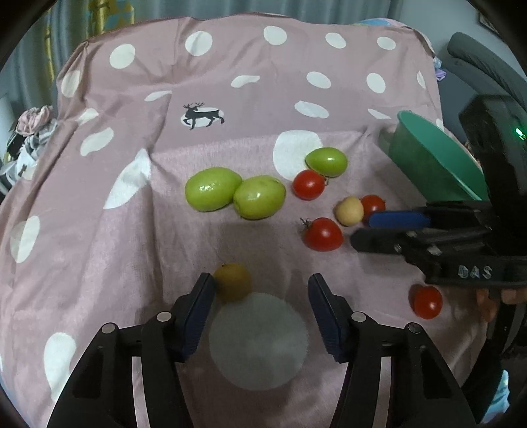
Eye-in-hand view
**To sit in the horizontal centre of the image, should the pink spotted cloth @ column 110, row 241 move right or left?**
right

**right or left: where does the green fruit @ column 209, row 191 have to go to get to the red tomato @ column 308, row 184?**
right

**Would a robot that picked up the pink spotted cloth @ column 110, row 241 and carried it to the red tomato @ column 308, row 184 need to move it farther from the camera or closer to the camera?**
farther

